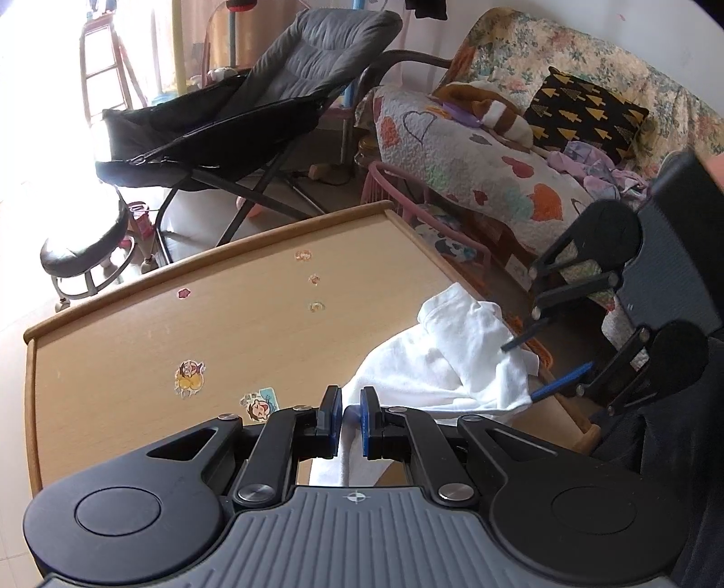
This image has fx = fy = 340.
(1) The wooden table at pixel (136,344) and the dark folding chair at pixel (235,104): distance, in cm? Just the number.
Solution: 94.4
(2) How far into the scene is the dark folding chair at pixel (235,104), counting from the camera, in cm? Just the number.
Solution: 88.4
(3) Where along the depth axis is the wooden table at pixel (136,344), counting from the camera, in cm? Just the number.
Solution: 27.1
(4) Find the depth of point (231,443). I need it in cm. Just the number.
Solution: 8.2
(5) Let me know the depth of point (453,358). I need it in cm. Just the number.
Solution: 25.2
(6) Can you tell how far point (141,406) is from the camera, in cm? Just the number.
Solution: 23.5
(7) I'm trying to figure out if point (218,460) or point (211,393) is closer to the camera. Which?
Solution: point (218,460)
